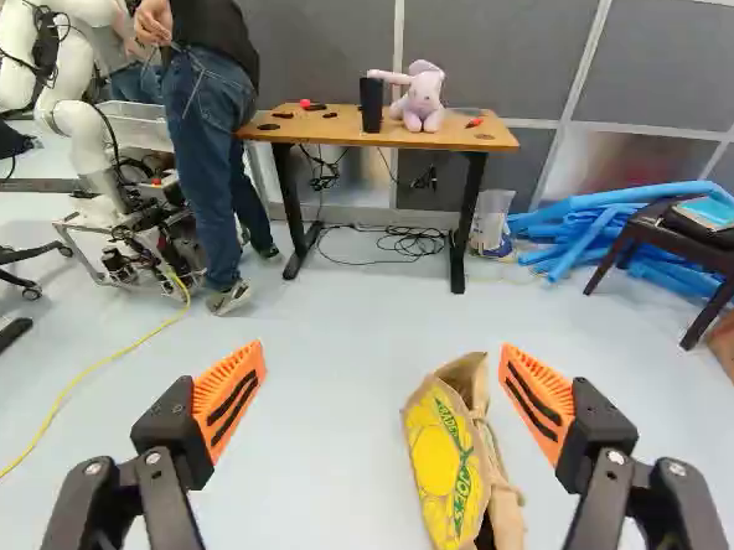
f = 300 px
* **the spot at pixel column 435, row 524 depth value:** 0.685 metres.
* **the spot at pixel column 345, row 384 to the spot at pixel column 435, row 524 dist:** 0.525 metres.
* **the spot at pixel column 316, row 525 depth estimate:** 0.768 metres.
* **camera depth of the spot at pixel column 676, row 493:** 0.083 metres.
